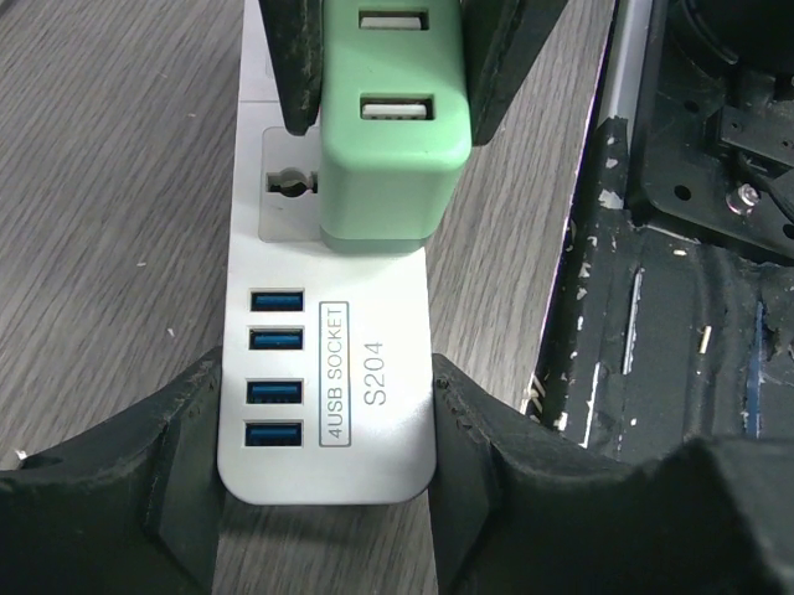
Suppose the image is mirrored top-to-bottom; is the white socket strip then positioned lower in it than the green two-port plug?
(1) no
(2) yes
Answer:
1
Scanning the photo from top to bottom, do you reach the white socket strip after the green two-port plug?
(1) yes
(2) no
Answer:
1
